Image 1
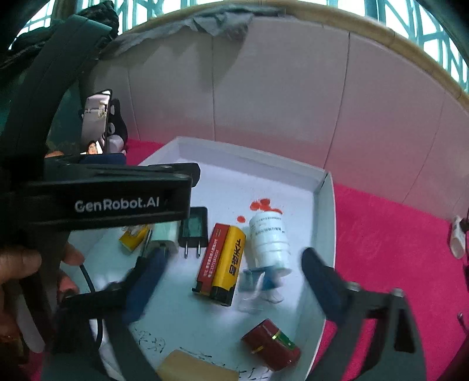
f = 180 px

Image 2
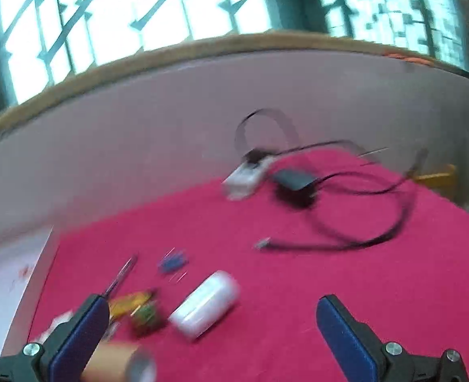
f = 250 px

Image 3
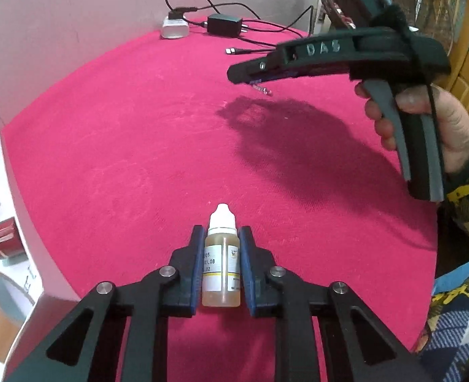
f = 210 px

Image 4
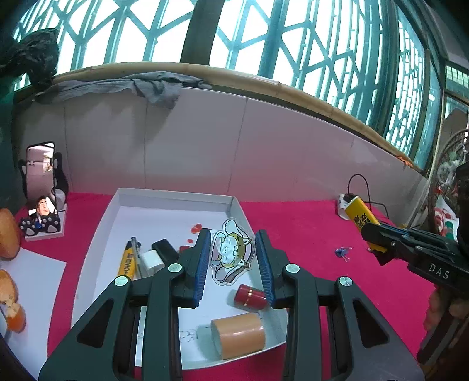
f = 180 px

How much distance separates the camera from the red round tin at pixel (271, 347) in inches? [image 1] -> 3.4 inches
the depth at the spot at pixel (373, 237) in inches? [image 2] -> 10.3 inches
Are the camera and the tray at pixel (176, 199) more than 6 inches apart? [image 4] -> Yes
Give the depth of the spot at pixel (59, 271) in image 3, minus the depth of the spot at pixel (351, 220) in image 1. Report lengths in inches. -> -3.9 inches
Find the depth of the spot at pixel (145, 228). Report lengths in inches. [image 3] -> 5.2 inches
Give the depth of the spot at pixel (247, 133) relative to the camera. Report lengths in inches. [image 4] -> 14.9 inches
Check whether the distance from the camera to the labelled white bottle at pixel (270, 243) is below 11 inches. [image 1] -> Yes
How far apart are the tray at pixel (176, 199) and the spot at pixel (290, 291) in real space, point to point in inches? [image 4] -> 13.0 inches
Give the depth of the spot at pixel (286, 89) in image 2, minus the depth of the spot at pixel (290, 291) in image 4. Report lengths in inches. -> 16.0 inches
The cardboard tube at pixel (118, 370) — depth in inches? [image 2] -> 4.7 inches
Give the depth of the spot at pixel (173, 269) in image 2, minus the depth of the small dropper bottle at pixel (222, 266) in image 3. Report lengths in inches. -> 6.8 inches
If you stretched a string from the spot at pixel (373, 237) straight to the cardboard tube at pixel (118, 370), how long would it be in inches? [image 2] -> 11.4 inches
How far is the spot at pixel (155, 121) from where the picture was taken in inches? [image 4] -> 12.2 inches
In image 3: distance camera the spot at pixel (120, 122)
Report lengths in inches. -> 7.2 inches
